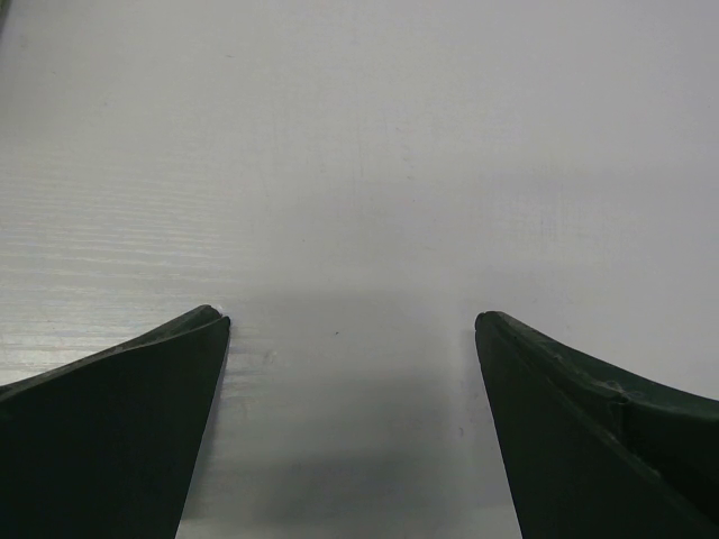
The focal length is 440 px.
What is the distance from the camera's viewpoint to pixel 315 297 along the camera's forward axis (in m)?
0.16

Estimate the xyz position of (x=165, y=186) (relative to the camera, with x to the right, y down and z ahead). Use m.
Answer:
(-0.071, -0.029, 0.162)

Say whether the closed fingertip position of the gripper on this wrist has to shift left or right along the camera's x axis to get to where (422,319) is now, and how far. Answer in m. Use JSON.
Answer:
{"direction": "right", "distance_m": 0.028}

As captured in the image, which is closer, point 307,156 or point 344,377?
point 344,377

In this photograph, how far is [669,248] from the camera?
201mm

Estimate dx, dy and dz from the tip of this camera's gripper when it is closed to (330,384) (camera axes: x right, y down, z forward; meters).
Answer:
(-0.006, 0.022, 0.004)

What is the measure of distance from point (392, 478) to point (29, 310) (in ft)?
0.43

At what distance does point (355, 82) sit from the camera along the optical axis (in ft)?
0.64

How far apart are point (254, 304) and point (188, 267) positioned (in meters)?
0.03

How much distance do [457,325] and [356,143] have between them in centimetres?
8.5

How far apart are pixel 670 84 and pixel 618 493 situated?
0.25m

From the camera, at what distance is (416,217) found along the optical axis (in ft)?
0.59

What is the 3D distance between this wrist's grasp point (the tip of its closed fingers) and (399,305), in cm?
2.6

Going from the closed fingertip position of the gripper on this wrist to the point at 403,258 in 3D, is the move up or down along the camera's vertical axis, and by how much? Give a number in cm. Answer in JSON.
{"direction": "up", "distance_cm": 2.1}

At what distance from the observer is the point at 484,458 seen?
156mm

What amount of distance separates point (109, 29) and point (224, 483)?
17.9cm

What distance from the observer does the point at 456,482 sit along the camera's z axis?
152 millimetres

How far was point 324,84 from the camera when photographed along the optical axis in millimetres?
190

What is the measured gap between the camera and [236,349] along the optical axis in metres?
0.15

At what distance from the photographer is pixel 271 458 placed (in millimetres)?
142

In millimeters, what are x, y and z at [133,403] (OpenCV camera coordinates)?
(-46, 28, 89)

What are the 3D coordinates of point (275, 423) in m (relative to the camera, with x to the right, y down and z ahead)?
(-0.027, 0.052, 0.146)

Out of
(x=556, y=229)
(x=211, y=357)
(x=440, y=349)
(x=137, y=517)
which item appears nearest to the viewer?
(x=137, y=517)

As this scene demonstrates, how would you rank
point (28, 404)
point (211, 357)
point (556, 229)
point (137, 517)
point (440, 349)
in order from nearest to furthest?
point (28, 404), point (137, 517), point (211, 357), point (440, 349), point (556, 229)

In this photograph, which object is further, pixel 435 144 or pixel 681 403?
pixel 435 144

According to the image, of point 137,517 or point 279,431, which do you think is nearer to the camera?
point 137,517

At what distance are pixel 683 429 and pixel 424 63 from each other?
189mm
